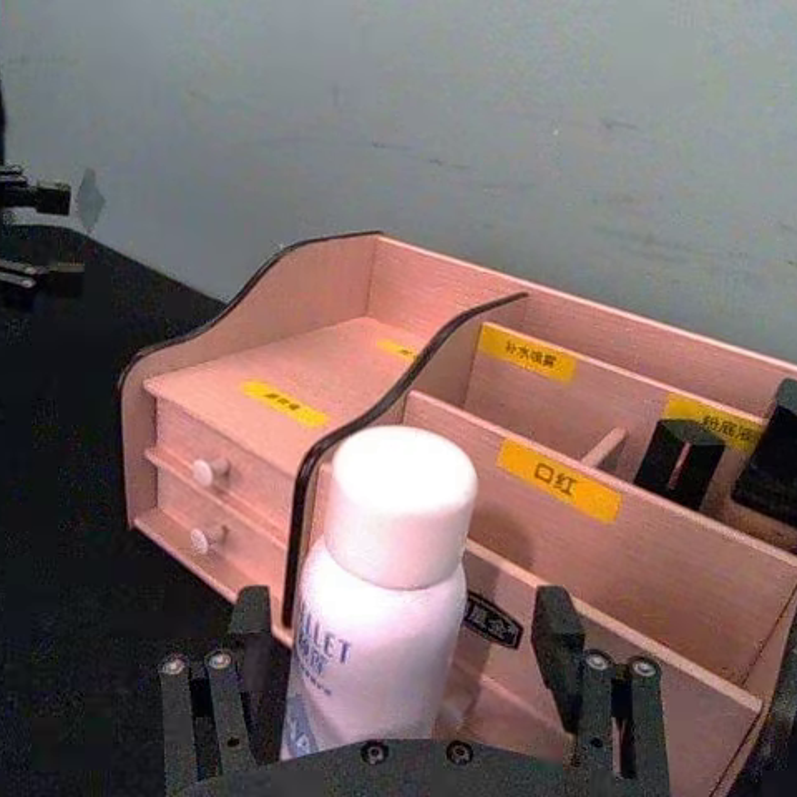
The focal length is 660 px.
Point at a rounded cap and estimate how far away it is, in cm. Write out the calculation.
Position in the image: (404, 482)
Opposite edges: (392, 588), (410, 427)
Size in pixels = √((410 − 392)² + (588 − 427)²) = 162 px
Real size ≈ 4.0 cm
Distance = focal length × real size / size in pixels = 660 × 4.0 / 162 = 16.3 cm
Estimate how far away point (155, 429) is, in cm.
32.0
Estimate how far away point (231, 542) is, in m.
0.308
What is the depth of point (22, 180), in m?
0.377
